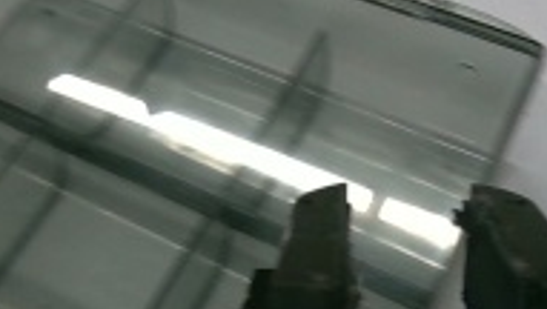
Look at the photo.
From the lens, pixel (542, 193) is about 18cm away.
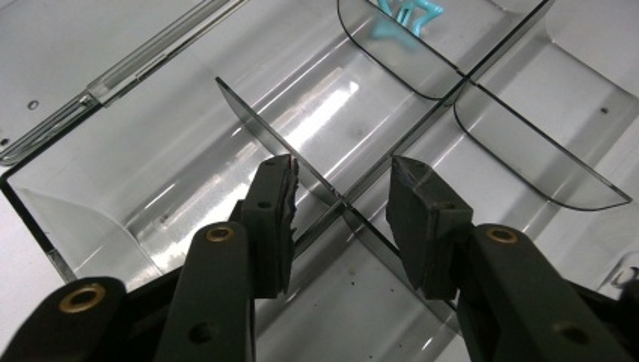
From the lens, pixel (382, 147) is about 13cm away.
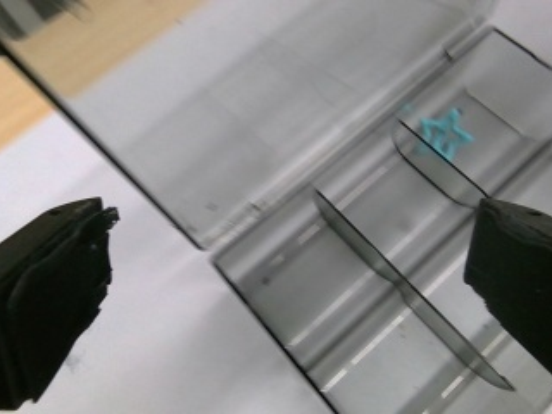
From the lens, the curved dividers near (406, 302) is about 19cm away.
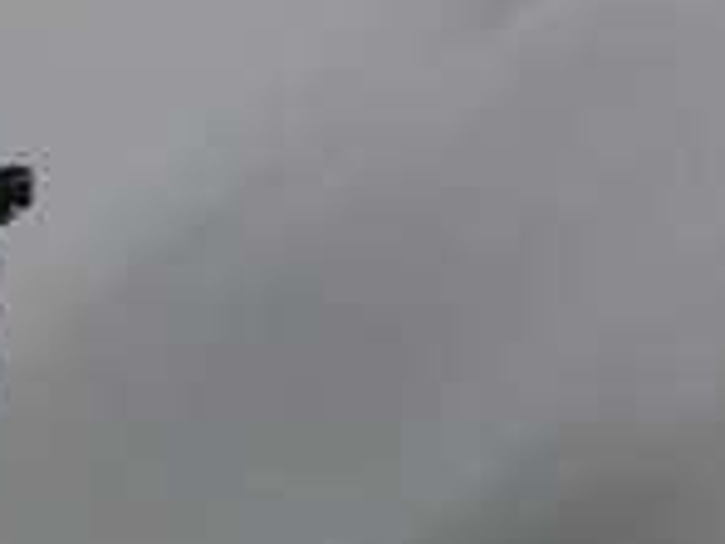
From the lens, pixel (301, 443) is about 16cm away.
